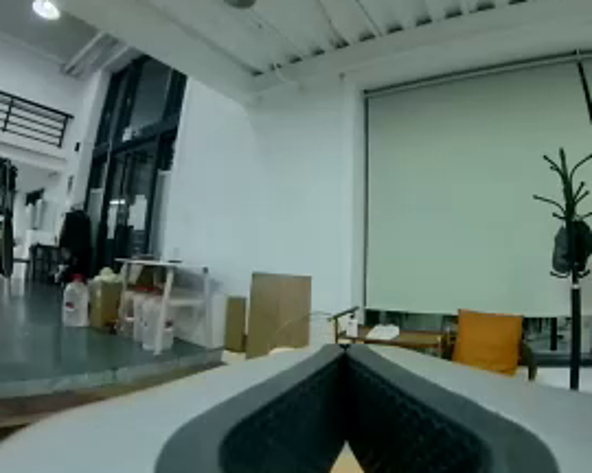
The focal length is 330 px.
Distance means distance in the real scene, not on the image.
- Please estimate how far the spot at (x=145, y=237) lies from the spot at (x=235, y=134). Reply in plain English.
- Straight-line distance, the spot at (x=145, y=237) to the spot at (x=235, y=134): 223 centimetres.
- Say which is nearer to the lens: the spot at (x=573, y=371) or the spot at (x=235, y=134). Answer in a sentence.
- For the spot at (x=573, y=371) versus the spot at (x=235, y=134), closer to the camera is the spot at (x=573, y=371).
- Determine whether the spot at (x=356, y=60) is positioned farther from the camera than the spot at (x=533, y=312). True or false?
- true
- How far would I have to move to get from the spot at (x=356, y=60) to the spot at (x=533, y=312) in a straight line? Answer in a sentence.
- A string stretched from the spot at (x=356, y=60) to the spot at (x=533, y=312) would measure 234 centimetres.
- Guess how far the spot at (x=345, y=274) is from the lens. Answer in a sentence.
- From the viewpoint of this photo, the spot at (x=345, y=274) is 248 centimetres away.
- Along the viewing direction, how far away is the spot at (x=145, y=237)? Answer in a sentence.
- The camera sees the spot at (x=145, y=237) at a depth of 460 centimetres.
